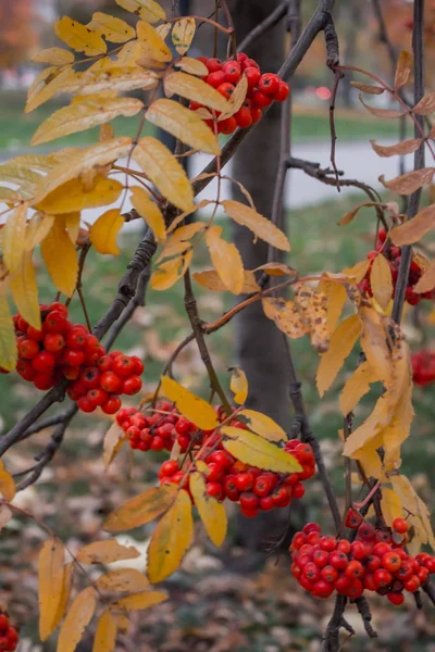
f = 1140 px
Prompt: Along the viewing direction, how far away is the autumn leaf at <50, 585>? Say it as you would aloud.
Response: forty-nine centimetres

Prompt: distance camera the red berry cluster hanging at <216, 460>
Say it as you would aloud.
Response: fifty-one centimetres

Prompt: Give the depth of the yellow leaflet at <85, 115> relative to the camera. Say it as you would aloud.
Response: forty-six centimetres

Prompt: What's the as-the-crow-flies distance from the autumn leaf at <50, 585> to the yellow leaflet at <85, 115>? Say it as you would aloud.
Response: twenty centimetres

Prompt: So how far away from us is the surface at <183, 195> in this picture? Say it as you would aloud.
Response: forty-four centimetres

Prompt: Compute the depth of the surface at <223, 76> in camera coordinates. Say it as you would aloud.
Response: fifty-one centimetres

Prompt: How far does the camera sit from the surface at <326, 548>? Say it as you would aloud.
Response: fifty-four centimetres

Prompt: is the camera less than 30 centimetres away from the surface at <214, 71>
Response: no

